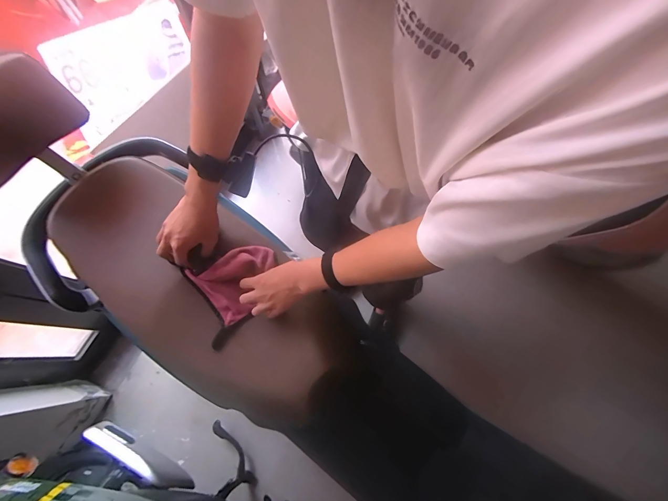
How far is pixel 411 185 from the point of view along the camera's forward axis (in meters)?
0.378

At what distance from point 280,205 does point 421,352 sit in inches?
37.60

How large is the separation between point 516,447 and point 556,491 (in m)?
0.173

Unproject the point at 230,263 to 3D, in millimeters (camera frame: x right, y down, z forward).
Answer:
(-196, 24, 572)

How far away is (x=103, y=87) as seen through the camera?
177.0 centimetres

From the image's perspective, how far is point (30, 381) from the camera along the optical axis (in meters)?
1.016

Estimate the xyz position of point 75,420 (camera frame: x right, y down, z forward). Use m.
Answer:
(-0.967, 0.637, 1.125)

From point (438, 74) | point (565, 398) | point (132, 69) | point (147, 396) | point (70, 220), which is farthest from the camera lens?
point (132, 69)

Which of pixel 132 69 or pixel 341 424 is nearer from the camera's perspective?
pixel 341 424

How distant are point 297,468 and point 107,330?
1.001 m

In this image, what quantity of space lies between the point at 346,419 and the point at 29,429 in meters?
1.011

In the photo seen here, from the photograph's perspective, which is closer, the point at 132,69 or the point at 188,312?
the point at 188,312

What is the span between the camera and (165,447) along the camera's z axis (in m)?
1.191

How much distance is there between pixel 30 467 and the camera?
74.9cm

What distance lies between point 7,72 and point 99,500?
0.875 m

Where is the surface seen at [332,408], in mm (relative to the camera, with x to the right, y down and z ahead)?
(-7, 576, 1094)

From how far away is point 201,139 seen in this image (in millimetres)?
427

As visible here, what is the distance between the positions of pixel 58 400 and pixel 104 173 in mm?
929

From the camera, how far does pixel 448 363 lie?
3.440 feet

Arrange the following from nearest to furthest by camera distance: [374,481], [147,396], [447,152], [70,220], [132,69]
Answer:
1. [447,152]
2. [70,220]
3. [374,481]
4. [147,396]
5. [132,69]

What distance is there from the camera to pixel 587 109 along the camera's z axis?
163 mm

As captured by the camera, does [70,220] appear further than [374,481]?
No

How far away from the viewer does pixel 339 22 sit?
0.226 m
